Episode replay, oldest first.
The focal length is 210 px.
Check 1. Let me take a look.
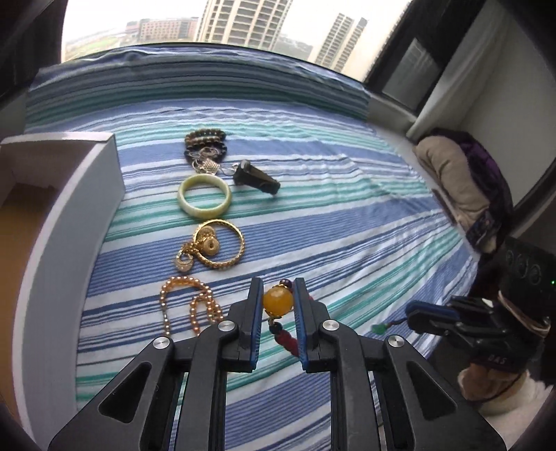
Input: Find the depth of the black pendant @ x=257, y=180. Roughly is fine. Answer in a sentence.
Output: The camera is 30 cm from the black pendant @ x=257, y=180.
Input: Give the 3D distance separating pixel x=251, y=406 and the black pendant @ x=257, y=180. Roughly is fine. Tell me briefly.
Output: Estimated: 28 cm.
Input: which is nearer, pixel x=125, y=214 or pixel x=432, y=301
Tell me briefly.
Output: Pixel x=125, y=214, by the look of it.
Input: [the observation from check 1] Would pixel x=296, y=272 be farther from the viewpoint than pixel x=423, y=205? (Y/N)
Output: N
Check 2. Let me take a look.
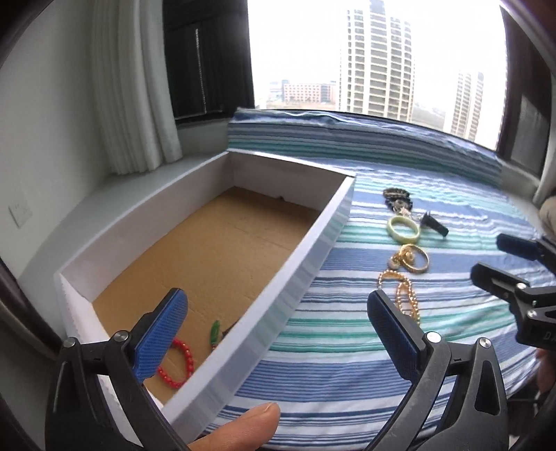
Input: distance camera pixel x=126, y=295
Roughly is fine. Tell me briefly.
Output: 28 cm from the camera.
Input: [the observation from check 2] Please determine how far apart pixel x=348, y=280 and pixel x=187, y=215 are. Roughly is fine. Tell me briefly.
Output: ~34 cm
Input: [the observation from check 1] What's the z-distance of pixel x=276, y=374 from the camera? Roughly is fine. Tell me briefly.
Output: 19 cm or so.
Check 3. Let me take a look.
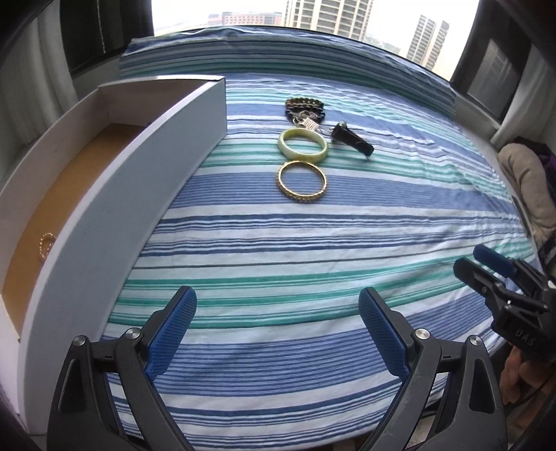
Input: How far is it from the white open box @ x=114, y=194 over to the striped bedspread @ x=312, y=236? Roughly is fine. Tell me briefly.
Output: Close to 19 cm.
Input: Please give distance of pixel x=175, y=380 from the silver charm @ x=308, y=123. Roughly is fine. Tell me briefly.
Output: Best guess: 38 cm.
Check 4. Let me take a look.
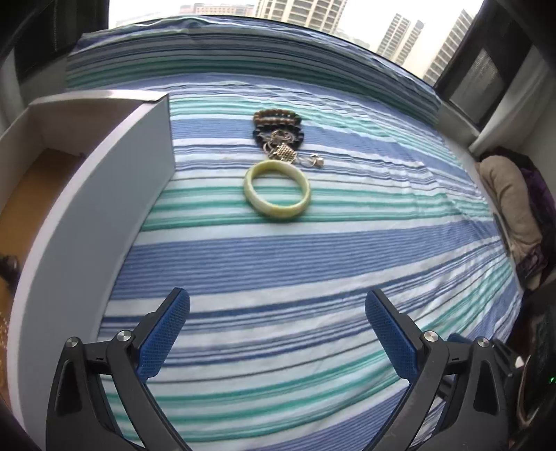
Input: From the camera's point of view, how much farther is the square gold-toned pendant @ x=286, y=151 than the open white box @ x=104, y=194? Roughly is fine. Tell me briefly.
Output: 14 cm behind.
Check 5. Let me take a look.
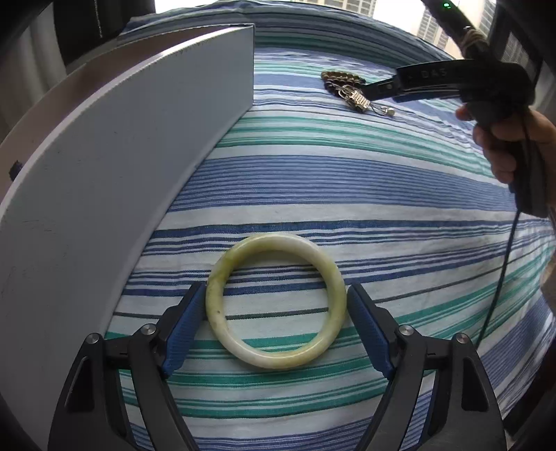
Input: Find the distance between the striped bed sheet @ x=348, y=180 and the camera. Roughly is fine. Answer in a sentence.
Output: It's about 16 cm away.
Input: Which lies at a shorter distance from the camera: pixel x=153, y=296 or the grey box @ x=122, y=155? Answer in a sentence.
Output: The grey box @ x=122, y=155 is the nearer one.
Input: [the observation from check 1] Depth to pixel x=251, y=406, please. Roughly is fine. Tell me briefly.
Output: Roughly 16 cm.
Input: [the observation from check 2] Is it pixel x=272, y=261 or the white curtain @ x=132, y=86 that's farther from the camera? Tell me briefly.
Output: the white curtain @ x=132, y=86
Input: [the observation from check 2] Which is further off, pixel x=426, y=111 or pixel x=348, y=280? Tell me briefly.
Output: Pixel x=426, y=111, I'd say.
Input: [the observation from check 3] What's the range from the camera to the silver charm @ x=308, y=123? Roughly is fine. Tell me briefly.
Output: Somewhere near 32 cm.
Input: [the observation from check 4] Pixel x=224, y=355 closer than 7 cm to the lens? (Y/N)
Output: N
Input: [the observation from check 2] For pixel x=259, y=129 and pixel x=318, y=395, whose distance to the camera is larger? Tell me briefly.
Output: Pixel x=259, y=129, I'd say.
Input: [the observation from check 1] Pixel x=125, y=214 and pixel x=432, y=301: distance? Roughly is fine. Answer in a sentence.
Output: It's about 53 cm.
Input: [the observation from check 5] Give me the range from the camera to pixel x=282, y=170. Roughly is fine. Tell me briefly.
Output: 16 cm or so.
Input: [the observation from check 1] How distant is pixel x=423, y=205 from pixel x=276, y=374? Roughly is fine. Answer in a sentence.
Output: It's about 57 cm.
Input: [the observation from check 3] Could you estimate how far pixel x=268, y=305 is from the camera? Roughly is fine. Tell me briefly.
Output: About 18 cm.
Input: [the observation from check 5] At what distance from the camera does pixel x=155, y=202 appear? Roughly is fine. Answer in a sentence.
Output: It's about 12 cm away.
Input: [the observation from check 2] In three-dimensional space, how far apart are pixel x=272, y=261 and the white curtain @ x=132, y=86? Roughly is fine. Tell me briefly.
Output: 74 cm or so.
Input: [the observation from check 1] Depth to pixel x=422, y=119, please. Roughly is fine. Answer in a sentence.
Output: Pixel x=422, y=119 sits about 83 cm away.
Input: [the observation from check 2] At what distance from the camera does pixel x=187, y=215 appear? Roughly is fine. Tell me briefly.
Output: 43 cm or so.
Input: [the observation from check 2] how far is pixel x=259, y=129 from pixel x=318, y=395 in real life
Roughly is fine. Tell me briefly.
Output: Estimated: 71 cm.
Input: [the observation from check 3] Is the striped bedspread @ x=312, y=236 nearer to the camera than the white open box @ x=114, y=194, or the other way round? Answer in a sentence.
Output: The white open box is closest.
